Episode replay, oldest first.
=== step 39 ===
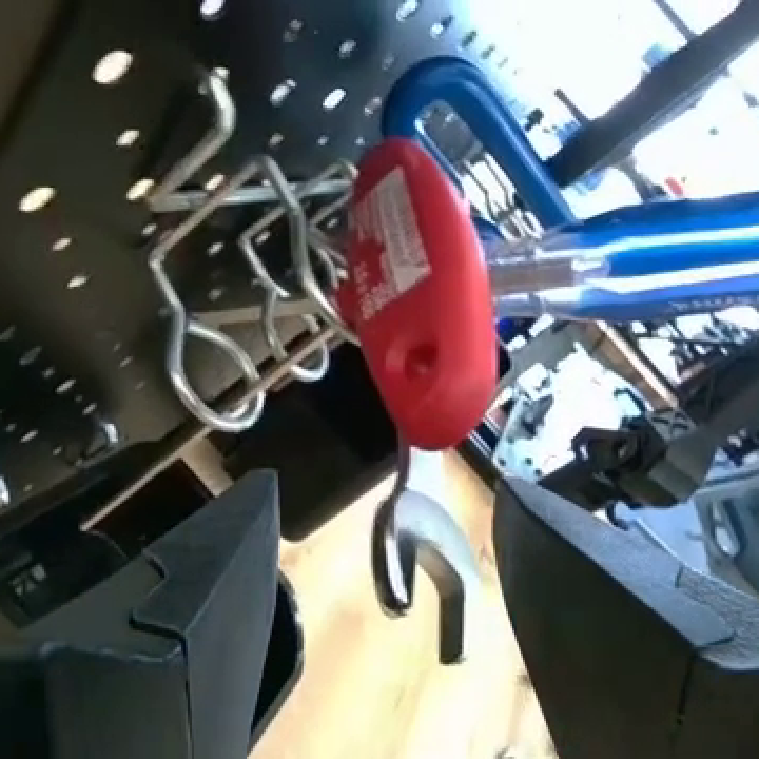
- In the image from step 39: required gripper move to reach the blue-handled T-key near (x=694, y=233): right 2.5 in; up 1.5 in; forward 1.5 in
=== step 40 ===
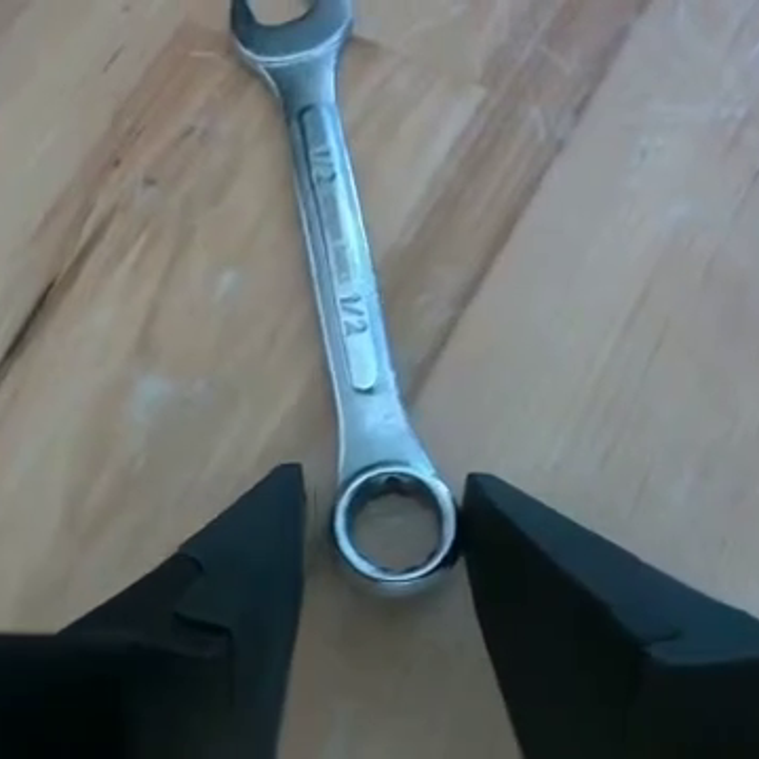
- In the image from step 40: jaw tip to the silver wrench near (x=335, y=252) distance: 1.8 in
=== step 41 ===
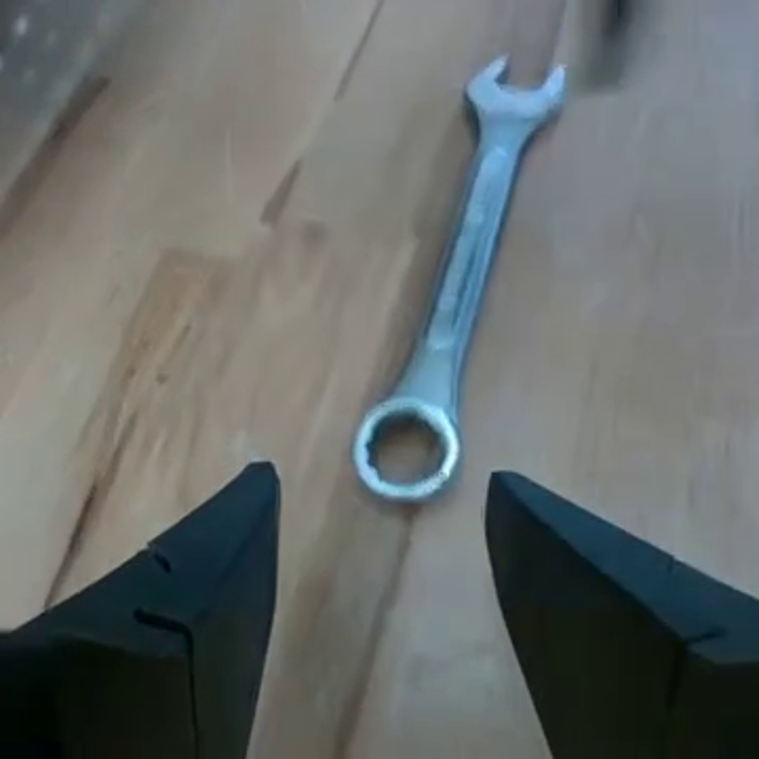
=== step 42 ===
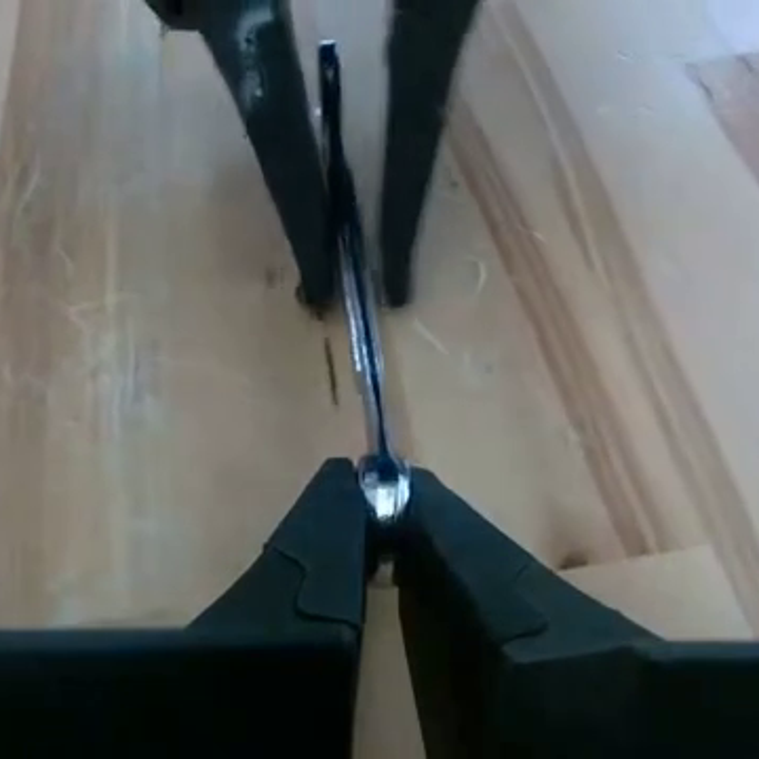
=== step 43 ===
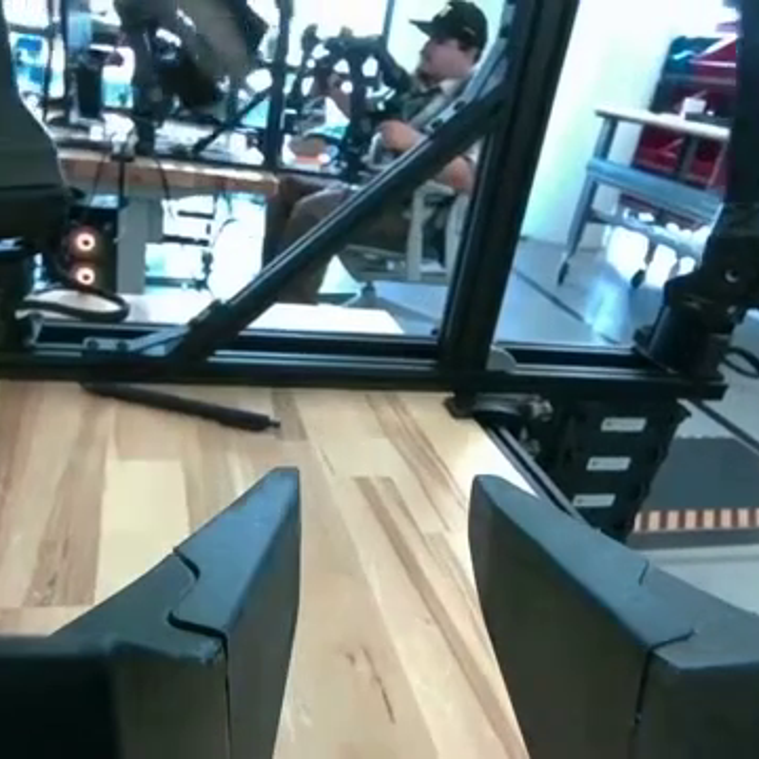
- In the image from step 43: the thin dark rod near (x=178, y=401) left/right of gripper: left
